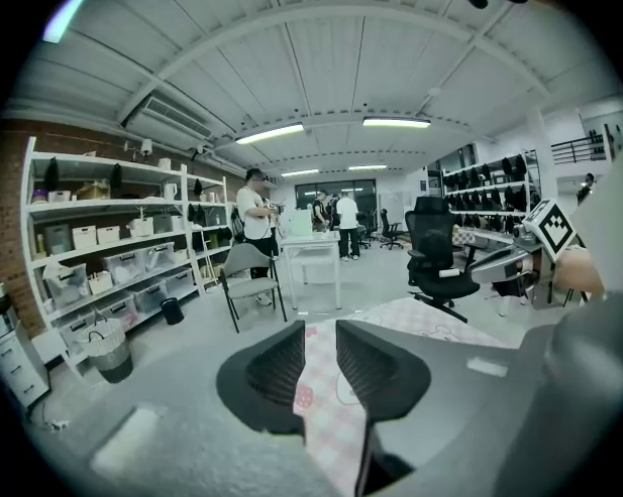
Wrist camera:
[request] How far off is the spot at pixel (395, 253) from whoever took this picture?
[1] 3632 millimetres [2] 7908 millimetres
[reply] 1
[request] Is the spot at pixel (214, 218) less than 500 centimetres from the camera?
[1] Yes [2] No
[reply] 1
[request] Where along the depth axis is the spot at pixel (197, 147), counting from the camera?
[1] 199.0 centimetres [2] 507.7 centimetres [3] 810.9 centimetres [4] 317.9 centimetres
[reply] 1
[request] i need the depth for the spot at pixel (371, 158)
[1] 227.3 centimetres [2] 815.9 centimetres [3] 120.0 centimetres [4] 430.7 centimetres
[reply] 4
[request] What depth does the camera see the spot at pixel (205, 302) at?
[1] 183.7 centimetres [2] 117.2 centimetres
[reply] 1
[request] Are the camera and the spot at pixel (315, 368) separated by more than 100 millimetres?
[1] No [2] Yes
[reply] 2
